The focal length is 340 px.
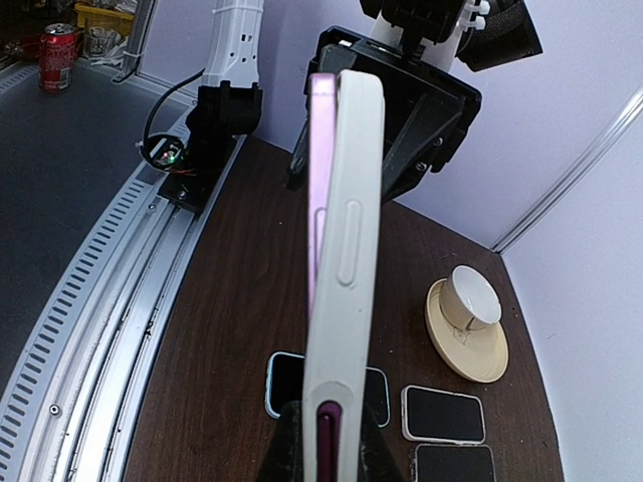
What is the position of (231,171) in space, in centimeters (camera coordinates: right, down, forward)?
(-15.4, -10.9, 53.3)

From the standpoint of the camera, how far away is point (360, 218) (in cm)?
6.8

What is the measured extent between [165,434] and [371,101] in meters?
0.315

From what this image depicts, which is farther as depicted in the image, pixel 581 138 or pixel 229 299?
pixel 581 138

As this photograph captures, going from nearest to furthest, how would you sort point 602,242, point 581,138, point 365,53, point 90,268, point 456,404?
1. point 365,53
2. point 90,268
3. point 456,404
4. point 602,242
5. point 581,138

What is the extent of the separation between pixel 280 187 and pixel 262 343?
28.6 cm

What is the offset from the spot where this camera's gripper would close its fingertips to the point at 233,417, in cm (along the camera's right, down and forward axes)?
(-9.3, 12.1, 20.3)

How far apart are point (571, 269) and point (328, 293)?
0.808 metres

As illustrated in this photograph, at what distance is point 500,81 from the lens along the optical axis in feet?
1.892

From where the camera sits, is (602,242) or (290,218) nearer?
(290,218)

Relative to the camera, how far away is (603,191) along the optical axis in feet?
2.010

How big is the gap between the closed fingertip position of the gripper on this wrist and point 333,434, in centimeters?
4.0

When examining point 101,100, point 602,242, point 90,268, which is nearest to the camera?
point 90,268

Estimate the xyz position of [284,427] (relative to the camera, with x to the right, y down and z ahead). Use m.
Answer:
(-0.009, 0.042, 0.067)

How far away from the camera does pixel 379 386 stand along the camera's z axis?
38.9 centimetres

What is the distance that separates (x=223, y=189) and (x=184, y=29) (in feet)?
1.138

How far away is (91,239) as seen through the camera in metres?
0.331

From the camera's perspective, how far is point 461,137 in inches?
7.41

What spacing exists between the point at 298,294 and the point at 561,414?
595 millimetres

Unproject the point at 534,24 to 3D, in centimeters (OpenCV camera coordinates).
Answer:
(40.2, -41.2, 48.0)

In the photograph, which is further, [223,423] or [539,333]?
[539,333]

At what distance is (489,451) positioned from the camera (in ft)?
1.263

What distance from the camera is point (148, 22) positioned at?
504 millimetres

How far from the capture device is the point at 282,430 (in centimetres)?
6.6

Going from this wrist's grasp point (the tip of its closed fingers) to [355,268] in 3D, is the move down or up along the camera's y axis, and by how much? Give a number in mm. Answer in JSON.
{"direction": "up", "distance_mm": 49}

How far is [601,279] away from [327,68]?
0.733 metres

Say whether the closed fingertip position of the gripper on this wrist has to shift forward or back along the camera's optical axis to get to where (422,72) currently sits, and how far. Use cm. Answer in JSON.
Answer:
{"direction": "forward", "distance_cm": 7.2}
